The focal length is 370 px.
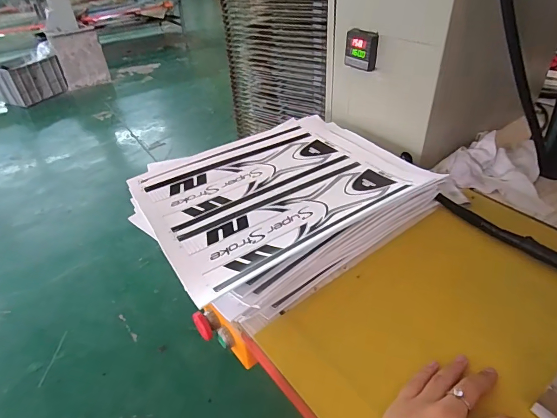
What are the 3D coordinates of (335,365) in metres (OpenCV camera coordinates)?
(0.054, 0.148, 0.351)

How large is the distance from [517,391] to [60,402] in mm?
1276

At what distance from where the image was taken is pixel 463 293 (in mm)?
413

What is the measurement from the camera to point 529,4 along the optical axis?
546mm

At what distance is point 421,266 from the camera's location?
44.8 centimetres

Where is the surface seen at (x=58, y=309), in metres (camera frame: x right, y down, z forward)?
(-0.873, 0.399, 1.473)

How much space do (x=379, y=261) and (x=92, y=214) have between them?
1.70 meters

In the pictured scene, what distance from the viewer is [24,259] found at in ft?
5.45

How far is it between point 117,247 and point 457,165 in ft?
5.01

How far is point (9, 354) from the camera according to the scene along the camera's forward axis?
4.223ft

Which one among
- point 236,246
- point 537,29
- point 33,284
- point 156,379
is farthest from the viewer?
point 33,284

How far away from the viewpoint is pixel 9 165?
2323mm

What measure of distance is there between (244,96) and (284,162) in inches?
59.74

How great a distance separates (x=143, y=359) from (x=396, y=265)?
3.631ft

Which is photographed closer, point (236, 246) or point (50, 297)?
point (236, 246)

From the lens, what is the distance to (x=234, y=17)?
68.34 inches

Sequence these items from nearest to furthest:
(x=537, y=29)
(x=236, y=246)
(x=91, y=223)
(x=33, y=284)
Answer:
(x=236, y=246) → (x=537, y=29) → (x=33, y=284) → (x=91, y=223)

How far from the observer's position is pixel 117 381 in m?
1.21

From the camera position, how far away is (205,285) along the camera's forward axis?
14.05 inches

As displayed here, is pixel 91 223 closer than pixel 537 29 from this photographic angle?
No

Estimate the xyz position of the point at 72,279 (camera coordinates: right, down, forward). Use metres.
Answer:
(-0.887, 0.301, 1.599)

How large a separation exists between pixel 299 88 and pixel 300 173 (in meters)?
1.36

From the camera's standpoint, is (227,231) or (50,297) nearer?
(227,231)
